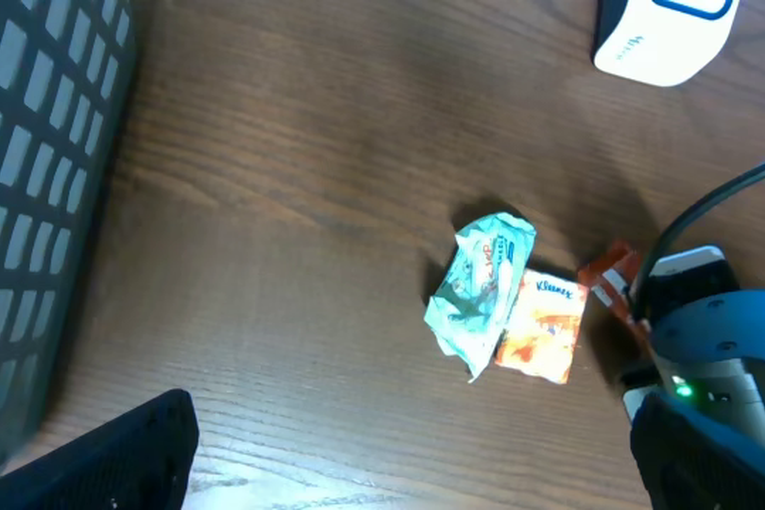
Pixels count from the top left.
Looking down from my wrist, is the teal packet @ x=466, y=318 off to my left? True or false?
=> False
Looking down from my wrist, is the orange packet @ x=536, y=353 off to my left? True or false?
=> False
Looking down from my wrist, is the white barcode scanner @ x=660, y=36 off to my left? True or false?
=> False
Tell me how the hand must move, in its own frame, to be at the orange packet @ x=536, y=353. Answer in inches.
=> right 3.5 / down 5.2 / forward 7.5
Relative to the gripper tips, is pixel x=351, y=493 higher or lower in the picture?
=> Lower
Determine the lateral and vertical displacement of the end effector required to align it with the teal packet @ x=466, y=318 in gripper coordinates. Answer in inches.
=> right 1.5 / down 3.9
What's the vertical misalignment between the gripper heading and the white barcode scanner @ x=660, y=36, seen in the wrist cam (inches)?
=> up 2.8
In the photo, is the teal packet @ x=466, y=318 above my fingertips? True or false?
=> True
